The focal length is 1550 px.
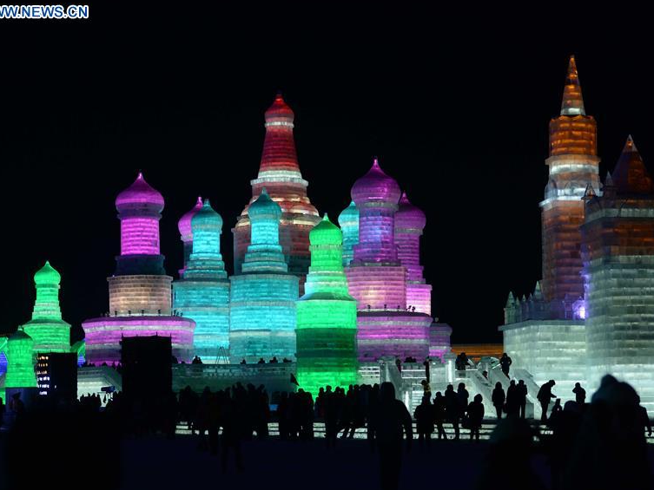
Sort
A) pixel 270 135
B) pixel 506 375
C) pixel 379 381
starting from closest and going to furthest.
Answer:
pixel 506 375 < pixel 379 381 < pixel 270 135

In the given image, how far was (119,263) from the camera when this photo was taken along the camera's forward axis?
2817 inches

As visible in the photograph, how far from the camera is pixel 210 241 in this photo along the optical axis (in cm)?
7300

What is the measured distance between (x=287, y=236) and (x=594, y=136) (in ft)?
75.2

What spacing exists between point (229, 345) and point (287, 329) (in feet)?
9.87

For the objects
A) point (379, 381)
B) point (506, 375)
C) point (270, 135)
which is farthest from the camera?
point (270, 135)

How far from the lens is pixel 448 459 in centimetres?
2774

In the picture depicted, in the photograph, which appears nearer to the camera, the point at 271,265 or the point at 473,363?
the point at 473,363

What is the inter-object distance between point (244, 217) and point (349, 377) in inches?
642

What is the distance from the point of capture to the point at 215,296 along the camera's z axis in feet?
238

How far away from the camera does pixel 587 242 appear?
50788 mm

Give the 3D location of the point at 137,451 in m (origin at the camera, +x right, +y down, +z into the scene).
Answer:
(-3.94, 4.30, 32.38)

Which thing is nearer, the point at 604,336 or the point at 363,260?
the point at 604,336

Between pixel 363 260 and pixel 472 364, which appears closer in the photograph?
pixel 472 364

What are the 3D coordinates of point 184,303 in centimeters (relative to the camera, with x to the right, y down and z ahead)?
(-668, 273, 7294)

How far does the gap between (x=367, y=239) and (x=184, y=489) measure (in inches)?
1914

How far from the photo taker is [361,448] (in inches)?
1285

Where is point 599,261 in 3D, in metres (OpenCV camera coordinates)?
(8.68, 0.53, 49.38)

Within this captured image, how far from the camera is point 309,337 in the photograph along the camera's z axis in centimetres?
6275

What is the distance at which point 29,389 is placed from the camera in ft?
172

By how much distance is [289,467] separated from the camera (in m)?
26.0

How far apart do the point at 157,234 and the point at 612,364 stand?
1162 inches

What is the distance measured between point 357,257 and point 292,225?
6.81 m
